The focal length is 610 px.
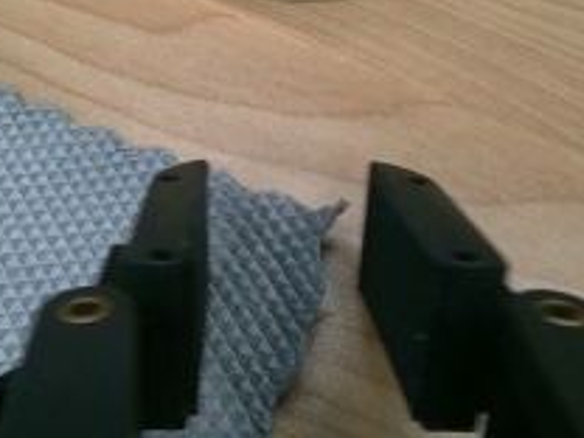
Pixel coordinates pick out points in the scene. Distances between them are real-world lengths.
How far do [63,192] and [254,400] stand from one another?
0.181 ft

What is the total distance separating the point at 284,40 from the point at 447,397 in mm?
89

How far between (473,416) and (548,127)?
73 mm

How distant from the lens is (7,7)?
0.14 meters

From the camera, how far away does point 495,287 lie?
0.240ft

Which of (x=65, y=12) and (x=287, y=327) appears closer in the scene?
(x=287, y=327)

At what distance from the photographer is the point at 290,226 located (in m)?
0.11

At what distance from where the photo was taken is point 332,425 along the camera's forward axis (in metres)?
0.10

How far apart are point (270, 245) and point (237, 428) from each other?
0.03 metres

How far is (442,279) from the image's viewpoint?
72 millimetres

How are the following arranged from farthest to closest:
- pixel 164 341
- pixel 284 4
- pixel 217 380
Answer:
1. pixel 284 4
2. pixel 217 380
3. pixel 164 341

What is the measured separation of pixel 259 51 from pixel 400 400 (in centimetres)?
7.9

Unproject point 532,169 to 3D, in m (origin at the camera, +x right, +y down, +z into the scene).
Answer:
(0.047, -0.010, 0.124)

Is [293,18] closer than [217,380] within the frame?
No

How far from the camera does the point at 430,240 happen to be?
0.08 m

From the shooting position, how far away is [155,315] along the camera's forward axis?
2.81 inches

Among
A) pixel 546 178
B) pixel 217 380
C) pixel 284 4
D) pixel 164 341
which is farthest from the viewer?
pixel 284 4

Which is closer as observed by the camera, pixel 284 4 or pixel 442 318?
pixel 442 318

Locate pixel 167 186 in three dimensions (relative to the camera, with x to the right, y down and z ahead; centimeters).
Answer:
(-1.8, -0.5, 8.8)

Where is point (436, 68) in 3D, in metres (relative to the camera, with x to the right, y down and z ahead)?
(0.031, -0.033, 0.135)

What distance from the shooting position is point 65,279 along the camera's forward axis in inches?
4.26

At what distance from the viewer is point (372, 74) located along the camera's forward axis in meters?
0.13
